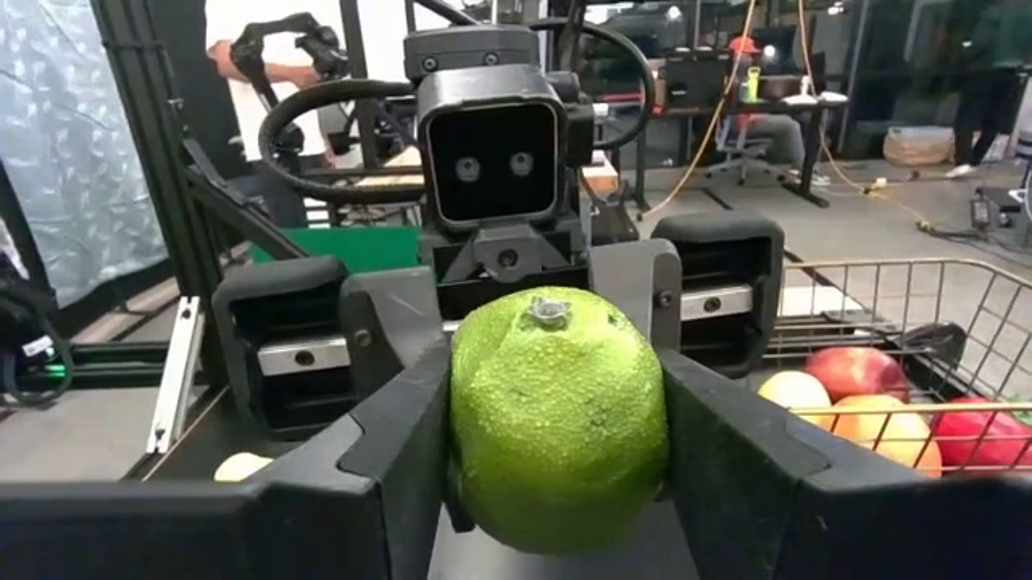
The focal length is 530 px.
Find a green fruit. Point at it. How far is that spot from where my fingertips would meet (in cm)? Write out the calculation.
Where the fingertips would meet: at (563, 375), depth ~ 10.9 cm
Green fruit: at (557, 372), depth ~ 8.1 cm
Forward = object depth - fingertip depth = 8.1 - 10.9 = -2.8 cm
Right of the fingertips ~ -0.4 cm
Down from the fingertips ~ -0.5 cm
Distance = sqrt(forward**2 + right**2 + down**2) = sqrt((-2.8)**2 + (-0.4)**2 + (-0.5)**2) = 2.9 cm
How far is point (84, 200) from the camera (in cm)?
265.0
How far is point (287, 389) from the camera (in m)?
0.185
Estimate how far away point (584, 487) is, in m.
0.081
